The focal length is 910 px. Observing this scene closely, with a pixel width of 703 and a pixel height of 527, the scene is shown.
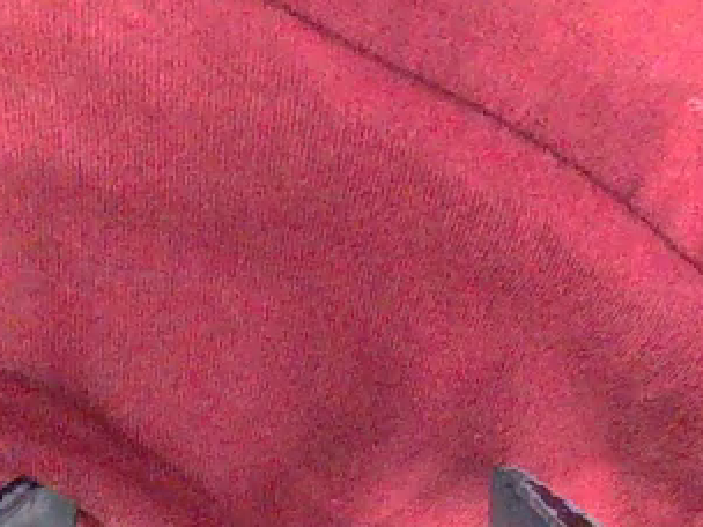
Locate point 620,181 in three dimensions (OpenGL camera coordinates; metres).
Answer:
(0.037, 0.011, -0.129)

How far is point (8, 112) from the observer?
112 millimetres

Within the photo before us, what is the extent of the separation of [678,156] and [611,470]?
0.168ft

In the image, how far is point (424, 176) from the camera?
0.120m

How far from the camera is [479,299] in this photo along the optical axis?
13.1 cm

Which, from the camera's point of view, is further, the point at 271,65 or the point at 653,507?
the point at 653,507

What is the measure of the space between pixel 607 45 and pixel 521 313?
3.8 centimetres

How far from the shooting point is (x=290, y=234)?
12.4cm

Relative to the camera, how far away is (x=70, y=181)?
0.118 metres

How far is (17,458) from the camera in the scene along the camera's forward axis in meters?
0.130

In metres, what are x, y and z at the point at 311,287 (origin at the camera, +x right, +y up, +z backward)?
(-0.006, -0.004, -0.129)

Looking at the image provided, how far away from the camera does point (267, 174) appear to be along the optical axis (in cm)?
11.9

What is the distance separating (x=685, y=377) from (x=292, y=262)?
0.062m

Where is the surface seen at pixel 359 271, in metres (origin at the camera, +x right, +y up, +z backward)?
(0.001, -0.001, -0.128)

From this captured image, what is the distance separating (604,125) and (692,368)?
0.040 metres

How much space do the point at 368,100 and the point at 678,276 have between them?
53 millimetres

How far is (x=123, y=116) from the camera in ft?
0.374

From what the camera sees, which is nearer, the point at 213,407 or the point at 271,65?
the point at 271,65

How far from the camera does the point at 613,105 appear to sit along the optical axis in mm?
124

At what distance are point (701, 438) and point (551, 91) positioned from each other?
0.198 ft
